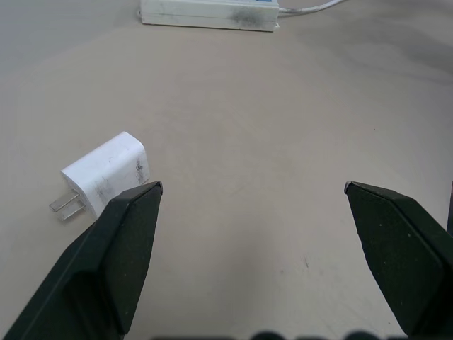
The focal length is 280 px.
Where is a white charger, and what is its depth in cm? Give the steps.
Position in the image: (106, 172)
Edge pixels: (55, 212), (143, 146)
Span in the image = √((143 - 55)² + (212 - 146)²) = 110 px
Actual span ≈ 6.2 cm
Depth = focal length × actual span / span in the image = 280 × 6.2 / 110 = 15.8 cm
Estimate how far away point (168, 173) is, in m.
0.192
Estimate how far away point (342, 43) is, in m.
0.333
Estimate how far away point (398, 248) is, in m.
0.072
